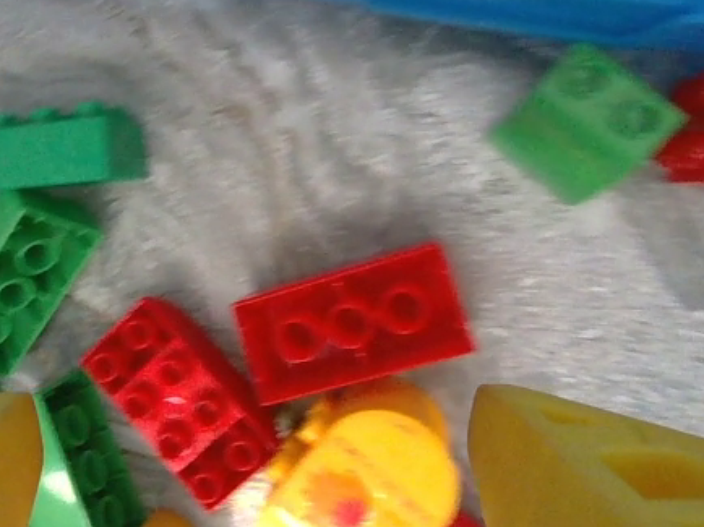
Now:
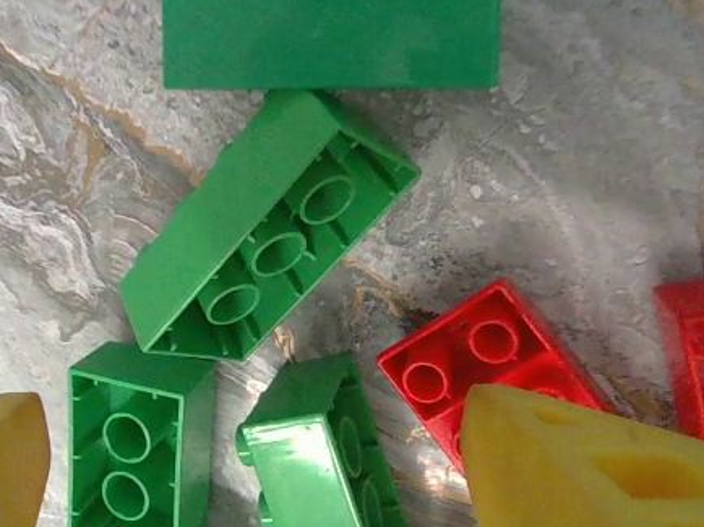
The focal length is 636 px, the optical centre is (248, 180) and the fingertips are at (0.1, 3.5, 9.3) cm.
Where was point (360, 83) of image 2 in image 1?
[51, 183]
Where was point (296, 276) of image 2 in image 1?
[37, 311]
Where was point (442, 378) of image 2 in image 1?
[114, 363]
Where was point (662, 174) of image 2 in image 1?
[247, 223]
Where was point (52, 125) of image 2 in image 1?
out of view
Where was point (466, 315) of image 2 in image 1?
[125, 321]
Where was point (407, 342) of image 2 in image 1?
[97, 345]
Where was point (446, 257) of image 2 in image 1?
[135, 291]
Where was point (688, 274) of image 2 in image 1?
[271, 284]
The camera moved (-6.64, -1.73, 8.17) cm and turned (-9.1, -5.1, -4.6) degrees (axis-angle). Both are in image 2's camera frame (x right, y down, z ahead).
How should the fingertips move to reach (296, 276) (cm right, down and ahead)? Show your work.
Match in image 1: (37, 311)
Lens distortion: small
Without the rotation = (37, 311) rotated by (9.1, 5.1, 4.6) degrees = (96, 192)
Parallax in x = 96 - 296 = -200 px
Pixels from centre = 96 - 248 = -152 px
Depth = (focal length * move right - pixels from centre * move ahead) / parallax = (636 * (-6.64) - (-152) * 8.17) / (-200) = (-4223.04 - (-1241.84)) / (-200) = -2981.2 / (-200) = 14.9 cm
Right of the camera = (x - centre x) * depth / focal length = (296 - 248) * 14.9 / 636 = 1.1 cm
Down from the camera = (y - centre y) * depth / focal length = (276 - 180) * 14.9 / 636 = 2.2 cm
Offset = (right, down, depth) - fingertips = (1.1, 2.2, 14.9) - (0.1, 3.5, 9.3) = (1.0, -1.3, 5.6) cm
Between the fingers? no
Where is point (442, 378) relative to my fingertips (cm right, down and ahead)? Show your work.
Match in image 1: (114, 363)
Lens distortion: small
Without the rotation = (114, 363) rotated by (9.1, 5.1, 4.6) degrees = (166, 247)
Parallax in x = 166 - 442 = -276 px
Pixels from centre = 166 - 248 = -82 px
Depth = (focal length * move right - pixels from centre * move ahead) / parallax = (636 * (-6.64) - (-82) * 8.17) / (-276) = (-4223.04 - (-669.94)) / (-276) = -3553.1 / (-276) = 12.9 cm
Right of the camera = (x - centre x) * depth / focal length = (442 - 248) * 12.9 / 636 = 3.9 cm
Down from the camera = (y - centre y) * depth / focal length = (378 - 180) * 12.9 / 636 = 4.0 cm
Offset = (right, down, depth) - fingertips = (3.9, 4.0, 12.9) - (0.1, 3.5, 9.3) = (3.8, 0.5, 3.6) cm
Between the fingers? no
